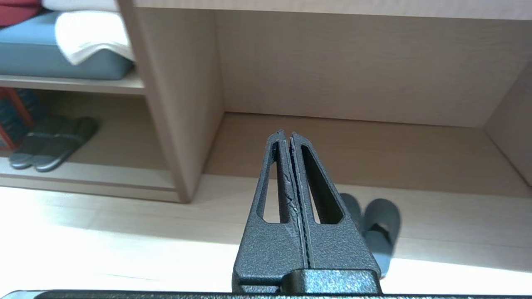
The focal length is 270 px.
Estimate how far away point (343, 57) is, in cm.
103.4
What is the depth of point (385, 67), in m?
1.036
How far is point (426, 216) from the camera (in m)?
0.848
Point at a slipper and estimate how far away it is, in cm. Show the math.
Position in the image: (76, 132)
Endpoints: (35, 169), (92, 118)
Span in pixels = sqrt((92 - 35)^2 + (169 - 118)^2) = 76 px
Actual span: about 26.4 cm
Distance = focal length * actual span / span in pixels = 270 * 26.4 / 76 = 93.8 cm
